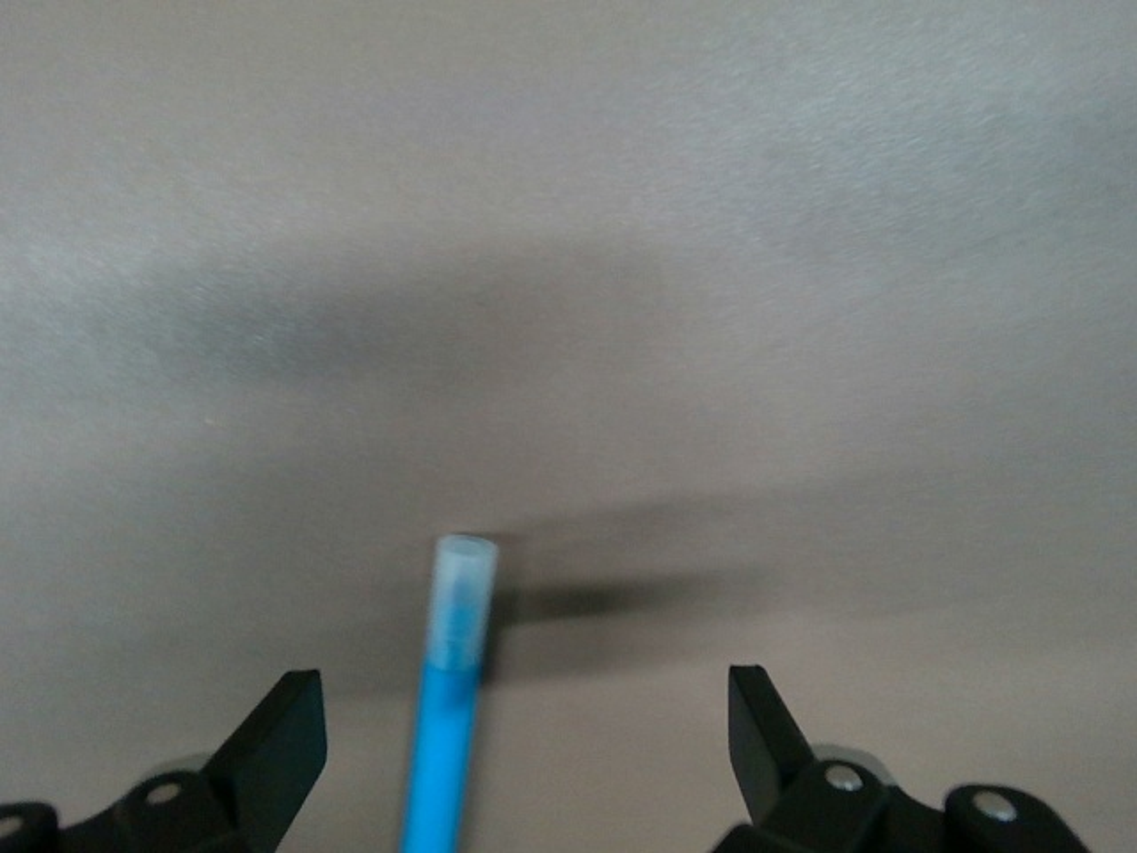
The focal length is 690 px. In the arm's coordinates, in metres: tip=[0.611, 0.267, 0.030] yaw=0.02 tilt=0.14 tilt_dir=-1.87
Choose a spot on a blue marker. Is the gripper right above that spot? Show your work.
Blue marker: at (464, 560)
Spot straight below the gripper: (539, 608)
Gap right in the image ≈ -0.020 m
Gap up in the image ≈ 0.017 m
Image right, in the arm's axes = (cos(yaw), sin(yaw)) = (cos(0.02), sin(0.02)) = (1.000, 0.020)
Image up, in the arm's axes = (-sin(yaw), cos(yaw)) = (-0.020, 1.000)
Move = gap right · image right + gap up · image up = -0.020 · (1.000, 0.020) + 0.017 · (-0.020, 1.000) = (-0.020, 0.017) m
Target = tip + move = (0.611, 0.267) + (-0.020, 0.017) = (0.591, 0.284) m
Distance to move = √((-0.020)² + 0.017²) = 0.026 m
Lined up (within 0.02 m)? 0.026 ≥ 0.02, so no
